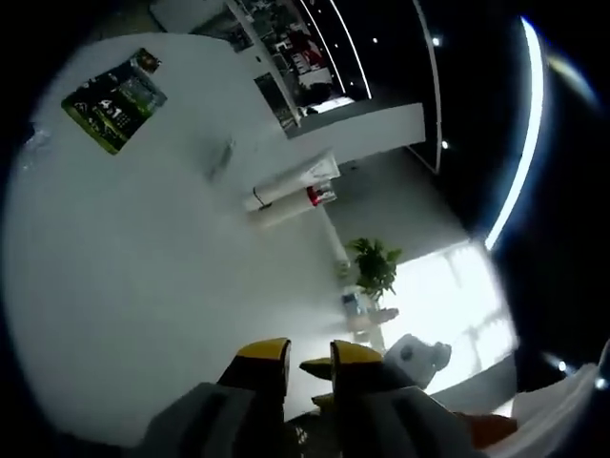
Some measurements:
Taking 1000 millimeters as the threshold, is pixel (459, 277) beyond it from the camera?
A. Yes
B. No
A.
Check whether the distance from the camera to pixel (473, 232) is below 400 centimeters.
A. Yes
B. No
A.
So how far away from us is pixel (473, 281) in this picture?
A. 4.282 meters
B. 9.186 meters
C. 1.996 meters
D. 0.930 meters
C.
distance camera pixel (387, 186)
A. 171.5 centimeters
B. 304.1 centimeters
B.
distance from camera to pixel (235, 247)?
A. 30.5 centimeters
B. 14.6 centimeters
A.
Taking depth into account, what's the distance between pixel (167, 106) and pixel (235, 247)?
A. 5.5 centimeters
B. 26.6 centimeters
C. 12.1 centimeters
B.
